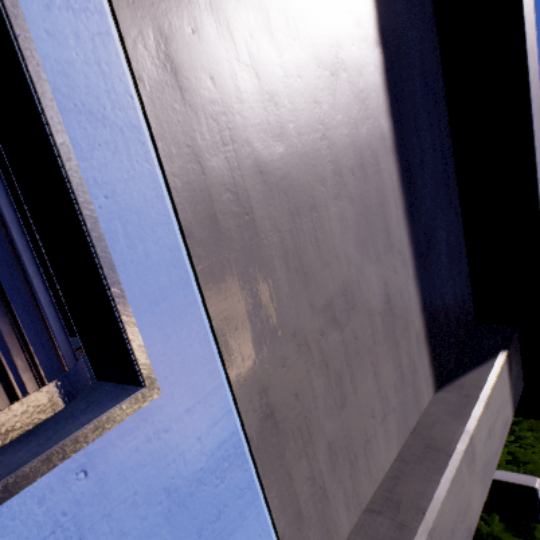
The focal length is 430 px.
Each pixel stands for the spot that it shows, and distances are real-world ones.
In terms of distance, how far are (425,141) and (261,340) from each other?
3687 millimetres

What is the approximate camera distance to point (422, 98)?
531 cm

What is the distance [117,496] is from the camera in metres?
1.72

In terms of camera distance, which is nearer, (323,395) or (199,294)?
(199,294)

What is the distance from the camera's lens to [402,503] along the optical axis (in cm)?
349

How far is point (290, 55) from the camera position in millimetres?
3189

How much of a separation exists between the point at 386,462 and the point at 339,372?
1225 millimetres

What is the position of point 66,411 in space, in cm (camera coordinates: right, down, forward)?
(-95, 66, 184)

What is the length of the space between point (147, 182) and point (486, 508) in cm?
920

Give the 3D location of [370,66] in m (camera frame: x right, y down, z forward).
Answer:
(0.86, -1.78, 4.23)

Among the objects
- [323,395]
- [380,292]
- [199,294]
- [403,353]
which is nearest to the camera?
[199,294]

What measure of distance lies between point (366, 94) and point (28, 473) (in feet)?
12.8

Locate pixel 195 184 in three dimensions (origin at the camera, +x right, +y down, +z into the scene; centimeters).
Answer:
(-41, -44, 232)

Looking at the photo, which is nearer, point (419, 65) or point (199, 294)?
point (199, 294)

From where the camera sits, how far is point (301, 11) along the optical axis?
3.35 meters

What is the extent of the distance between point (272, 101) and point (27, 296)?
1.96 metres

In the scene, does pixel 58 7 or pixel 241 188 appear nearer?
pixel 58 7

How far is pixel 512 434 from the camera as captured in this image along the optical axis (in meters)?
10.7

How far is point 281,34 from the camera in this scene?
312cm

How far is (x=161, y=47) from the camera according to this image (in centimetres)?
224

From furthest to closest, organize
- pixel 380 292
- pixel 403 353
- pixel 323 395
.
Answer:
1. pixel 403 353
2. pixel 380 292
3. pixel 323 395

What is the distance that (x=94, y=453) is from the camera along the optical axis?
5.46 feet

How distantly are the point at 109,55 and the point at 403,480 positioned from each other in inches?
150
